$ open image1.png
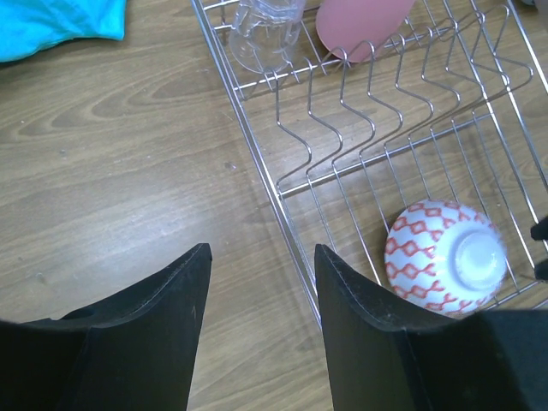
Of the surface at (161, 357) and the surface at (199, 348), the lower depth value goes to the surface at (161, 357).
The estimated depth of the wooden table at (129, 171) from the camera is 31 centimetres.
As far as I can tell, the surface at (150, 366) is 8 centimetres from the camera.
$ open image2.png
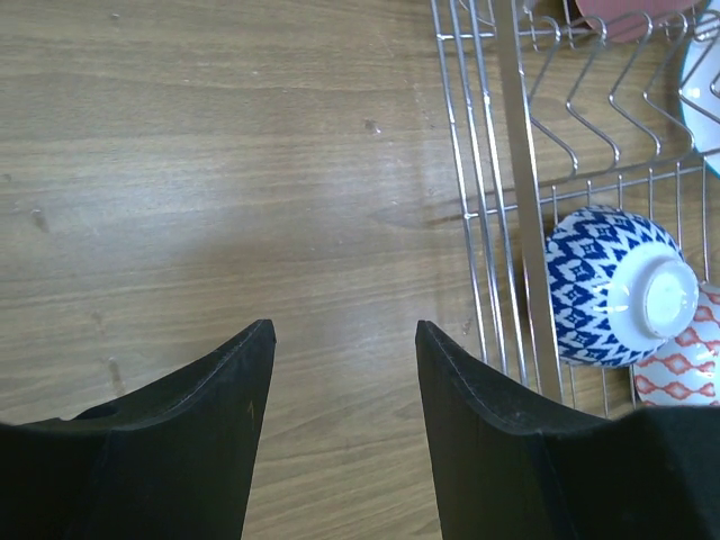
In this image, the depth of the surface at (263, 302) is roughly 27 centimetres.
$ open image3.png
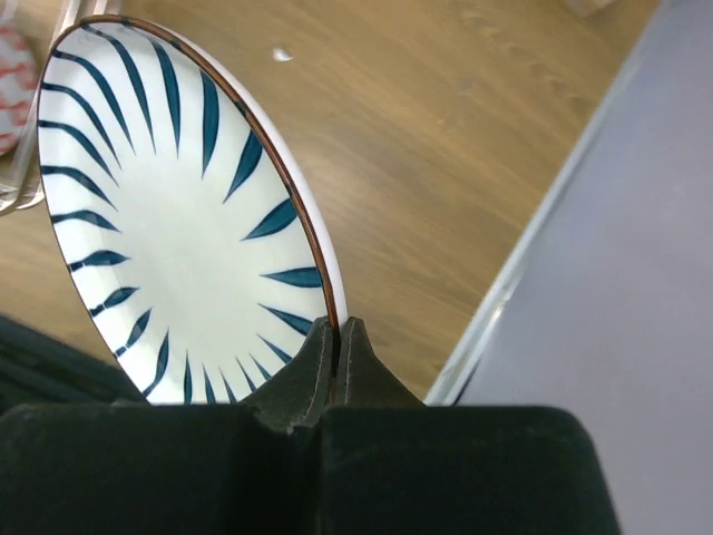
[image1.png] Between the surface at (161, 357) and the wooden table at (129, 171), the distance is 26 centimetres.
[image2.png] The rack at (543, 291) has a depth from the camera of 20 centimetres.
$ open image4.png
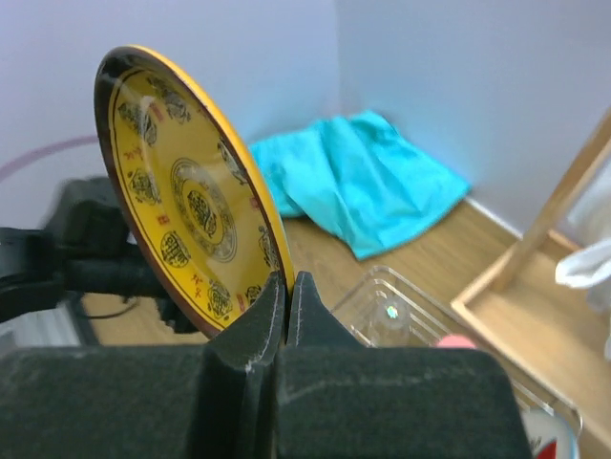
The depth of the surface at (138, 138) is 20 centimetres.
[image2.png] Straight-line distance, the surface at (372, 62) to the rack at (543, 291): 18 centimetres.
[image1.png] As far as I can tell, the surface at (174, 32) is 34 centimetres from the camera.
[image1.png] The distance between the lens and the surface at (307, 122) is 36 centimetres.
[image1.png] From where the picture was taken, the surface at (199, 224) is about 32 centimetres away.
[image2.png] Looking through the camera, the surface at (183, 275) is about 25 centimetres away.
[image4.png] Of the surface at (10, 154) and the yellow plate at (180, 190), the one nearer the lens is the yellow plate at (180, 190).
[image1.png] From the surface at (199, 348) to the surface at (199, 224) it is 11 centimetres.
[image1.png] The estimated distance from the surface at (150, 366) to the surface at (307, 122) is 31 centimetres.
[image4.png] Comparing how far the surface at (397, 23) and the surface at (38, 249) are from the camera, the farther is the surface at (397, 23).
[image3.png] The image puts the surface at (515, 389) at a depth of 40 centimetres.
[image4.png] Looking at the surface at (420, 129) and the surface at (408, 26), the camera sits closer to the surface at (408, 26).
